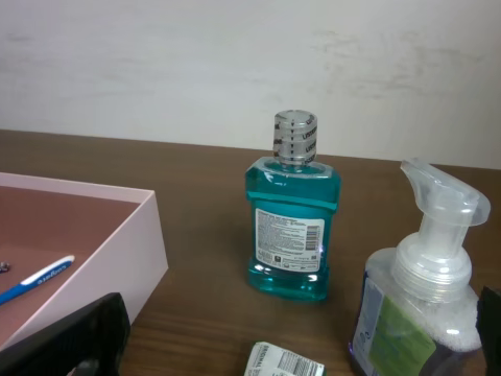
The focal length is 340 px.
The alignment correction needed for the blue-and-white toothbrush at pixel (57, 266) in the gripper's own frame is 23 cm left and 14 cm down.
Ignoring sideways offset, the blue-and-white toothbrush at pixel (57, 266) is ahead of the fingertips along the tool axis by 20 cm.
